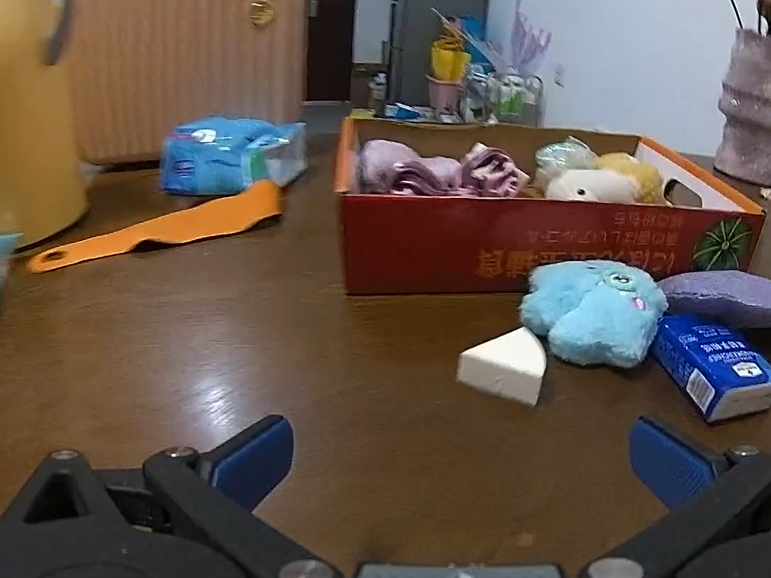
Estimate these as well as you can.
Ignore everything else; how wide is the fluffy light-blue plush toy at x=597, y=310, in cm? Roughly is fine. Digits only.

8

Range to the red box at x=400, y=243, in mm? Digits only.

331

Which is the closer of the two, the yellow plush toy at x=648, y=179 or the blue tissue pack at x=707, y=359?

blue tissue pack

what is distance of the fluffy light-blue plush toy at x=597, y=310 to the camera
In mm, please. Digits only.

299

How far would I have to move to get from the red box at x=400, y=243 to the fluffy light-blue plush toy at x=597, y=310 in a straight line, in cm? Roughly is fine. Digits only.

13

